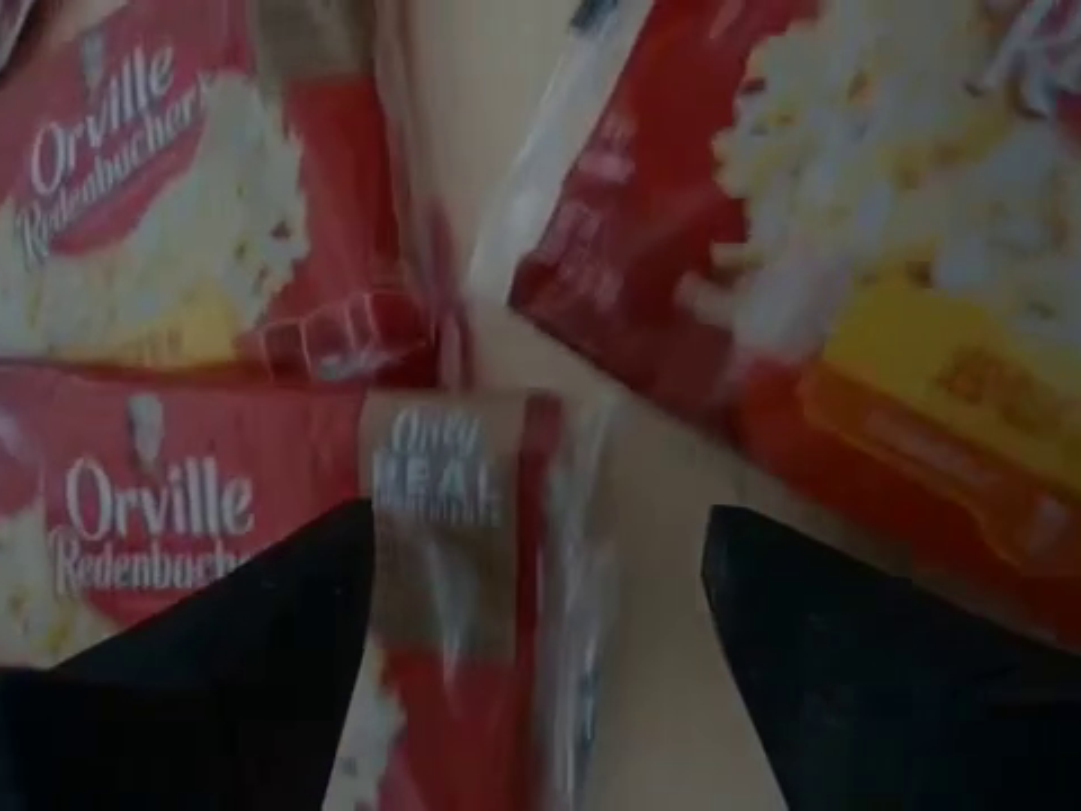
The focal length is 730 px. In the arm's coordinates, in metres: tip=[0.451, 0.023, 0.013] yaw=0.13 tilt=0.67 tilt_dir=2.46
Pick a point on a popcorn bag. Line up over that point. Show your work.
Popcorn bag: pixel (156, 201)
Spot straight below the gripper: (576, 537)
Offset right in the picture: about -0.091 m
Offset up in the picture: about 0.070 m
Picture right, in the arm's axes = (cos(yaw), sin(yaw)) = (cos(0.13), sin(0.13)) = (0.992, 0.130)
Picture up, in the arm's axes = (-sin(yaw), cos(yaw)) = (-0.130, 0.992)
Move = offset right * picture right + offset up * picture up = -0.091 * (0.992, 0.130) + 0.070 * (-0.130, 0.992) = (-0.099, 0.058) m
Target = tip + move = (0.451, 0.023) + (-0.099, 0.058) = (0.352, 0.081) m
Distance to move = sqrt((-0.099)^2 + 0.058^2) = 0.115 m
Already lined up (within 0.02 m)? 0.115 >= 0.02, so no
